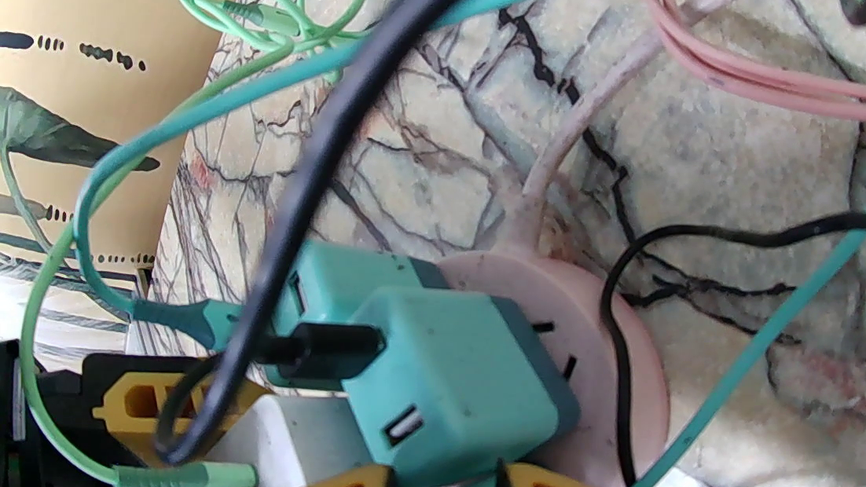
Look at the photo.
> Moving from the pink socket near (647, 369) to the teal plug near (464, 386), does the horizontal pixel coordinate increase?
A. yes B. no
B
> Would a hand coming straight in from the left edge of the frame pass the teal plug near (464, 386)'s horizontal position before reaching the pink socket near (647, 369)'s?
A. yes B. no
A
